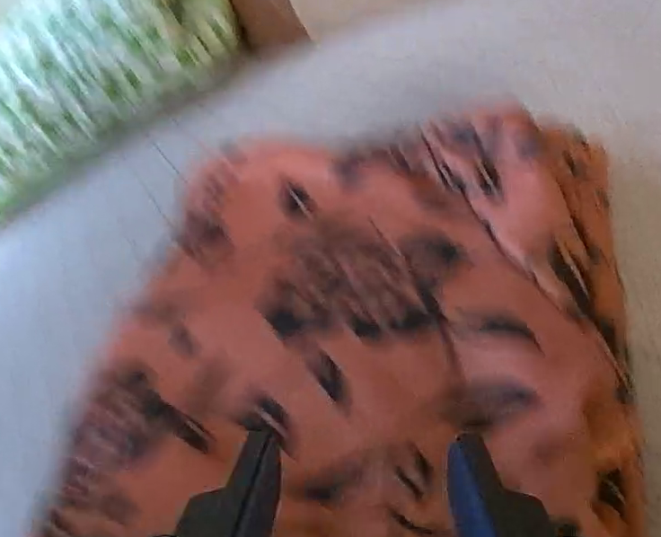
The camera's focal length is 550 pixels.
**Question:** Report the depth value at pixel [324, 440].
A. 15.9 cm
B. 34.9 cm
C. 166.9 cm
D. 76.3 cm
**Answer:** A

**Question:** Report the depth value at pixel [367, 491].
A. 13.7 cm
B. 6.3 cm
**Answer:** A

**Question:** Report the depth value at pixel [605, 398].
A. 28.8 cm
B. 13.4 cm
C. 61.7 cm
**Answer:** B

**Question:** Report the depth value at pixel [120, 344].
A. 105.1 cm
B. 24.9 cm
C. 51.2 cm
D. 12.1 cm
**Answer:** B

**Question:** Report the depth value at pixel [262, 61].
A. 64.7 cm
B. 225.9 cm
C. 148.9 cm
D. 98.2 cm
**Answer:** A

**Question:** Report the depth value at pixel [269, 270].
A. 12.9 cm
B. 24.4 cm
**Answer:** B

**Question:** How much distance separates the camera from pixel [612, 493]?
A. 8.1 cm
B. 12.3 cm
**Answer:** B

